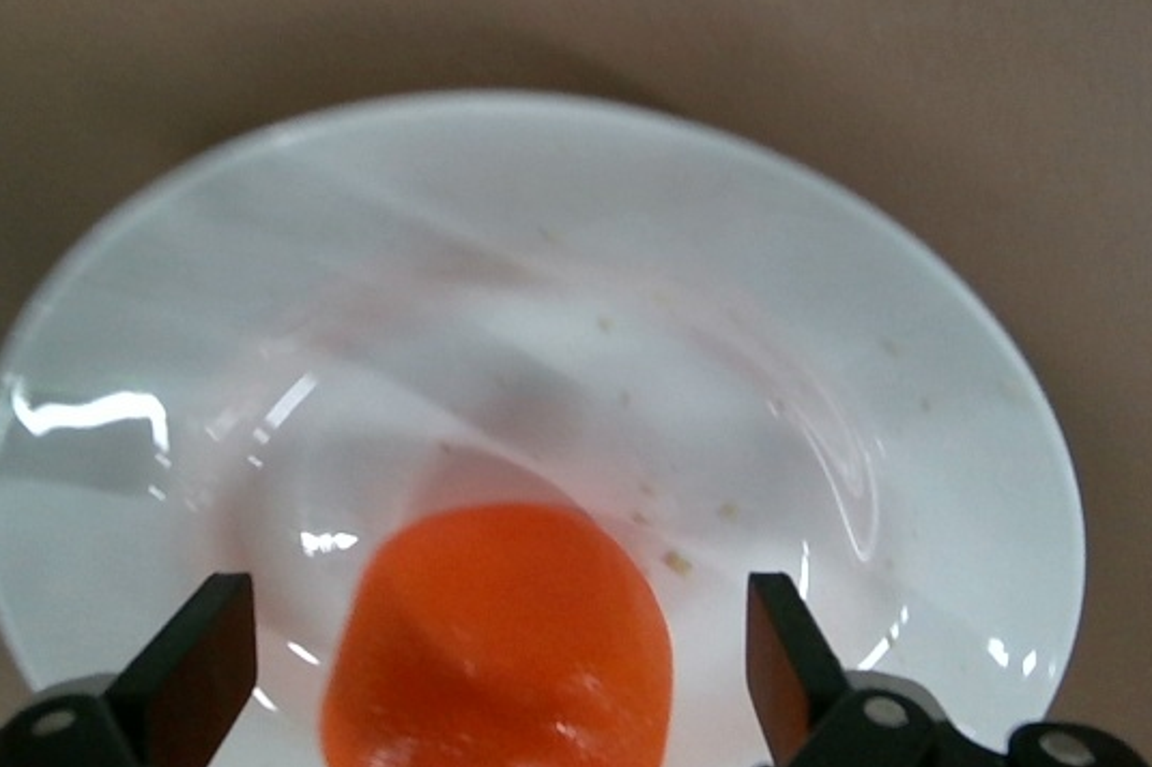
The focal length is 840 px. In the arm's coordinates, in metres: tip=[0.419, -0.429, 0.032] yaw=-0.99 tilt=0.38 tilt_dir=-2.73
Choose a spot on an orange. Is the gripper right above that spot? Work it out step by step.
Orange: pixel (499, 654)
Spot straight below the gripper: (506, 563)
Error right in the image ≈ 0.001 m
Error up in the image ≈ -0.006 m
Image right, in the arm's axes = (cos(yaw), sin(yaw)) = (cos(-0.99), sin(-0.99)) = (0.549, -0.836)
Image up, in the arm's axes = (-sin(yaw), cos(yaw)) = (0.836, 0.549)
Move = error right × image right + error up × image up = 0.001 × (0.549, -0.836) + (-0.006) × (0.836, 0.549) = (-0.004, -0.004) m
Target = tip + move = (0.419, -0.429) + (-0.004, -0.004) = (0.415, -0.433) m
Length of the move = √((-0.004)² + (-0.004)²) = 0.006 m
Lined up (within 0.02 m)? 0.006 < 0.02, so yes
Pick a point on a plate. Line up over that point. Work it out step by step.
Plate: pixel (506, 267)
Spot straight below the gripper: (506, 563)
Error right in the image ≈ 0.000 m
Error up in the image ≈ 0.056 m
Image right, in the arm's axes = (cos(yaw), sin(yaw)) = (cos(-0.99), sin(-0.99)) = (0.549, -0.836)
Image up, in the arm's axes = (-sin(yaw), cos(yaw)) = (0.836, 0.549)
Move = error right × image right + error up × image up = 0.000 × (0.549, -0.836) + 0.056 × (0.836, 0.549) = (0.047, 0.031) m
Target = tip + move = (0.419, -0.429) + (0.047, 0.031) = (0.466, -0.398) m
Length of the move = √(0.047² + 0.031²) = 0.056 m
Lined up to begin with (within 0.02 m)? 0.056 ≥ 0.02, so no
